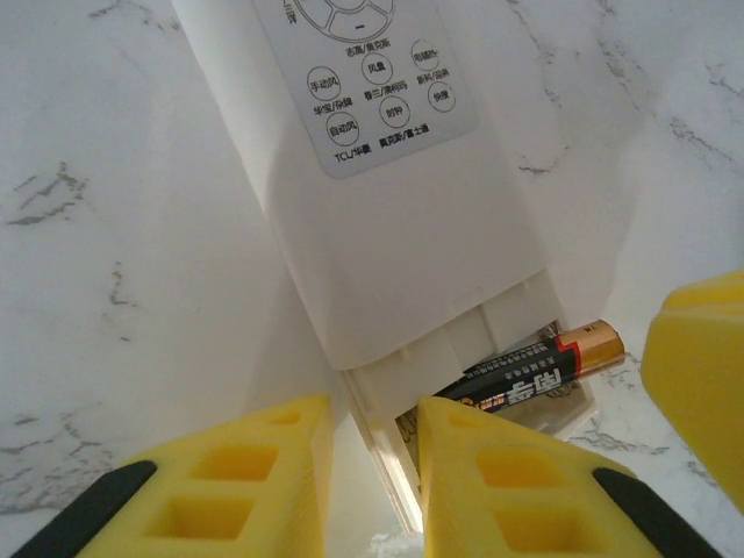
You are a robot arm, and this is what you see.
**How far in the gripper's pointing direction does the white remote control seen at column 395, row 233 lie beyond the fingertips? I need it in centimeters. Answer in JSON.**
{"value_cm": 0.9}

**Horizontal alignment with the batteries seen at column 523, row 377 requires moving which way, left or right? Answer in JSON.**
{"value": "right"}

